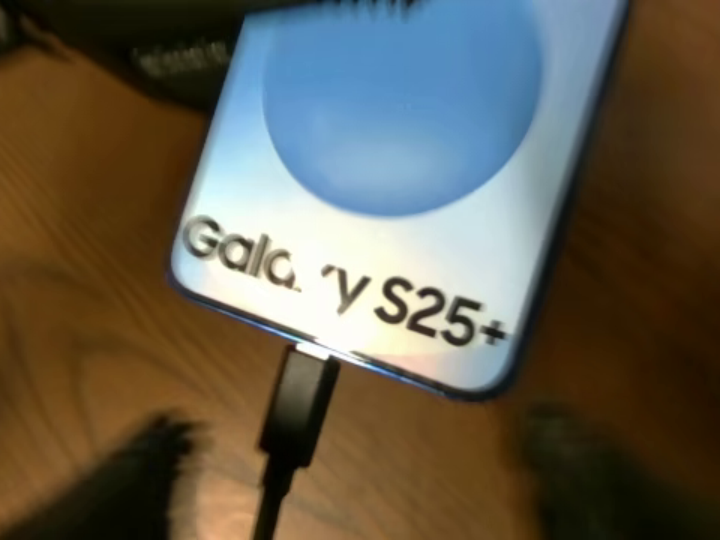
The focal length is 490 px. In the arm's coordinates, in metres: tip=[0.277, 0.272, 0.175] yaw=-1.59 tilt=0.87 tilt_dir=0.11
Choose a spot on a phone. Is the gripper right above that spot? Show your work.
Phone: pixel (378, 197)
Going straight down, the gripper lands at: (385, 474)
Gap right in the image ≈ 0.010 m
Gap up in the image ≈ 0.040 m
Image right, in the arm's axes = (cos(yaw), sin(yaw)) = (cos(-1.59), sin(-1.59)) = (-0.019, -1.000)
Image up, in the arm's axes = (-sin(yaw), cos(yaw)) = (1.000, -0.019)
Move = gap right · image right + gap up · image up = 0.010 · (-0.019, -1.000) + 0.040 · (1.000, -0.019) = (0.040, -0.011) m
New position = tip + move = (0.277, 0.272) + (0.040, -0.011) = (0.317, 0.261) m
Length of the move = √(0.040² + (-0.011)²) = 0.041 m
Lined up (within 0.02 m)? 0.041 ≥ 0.02, so no
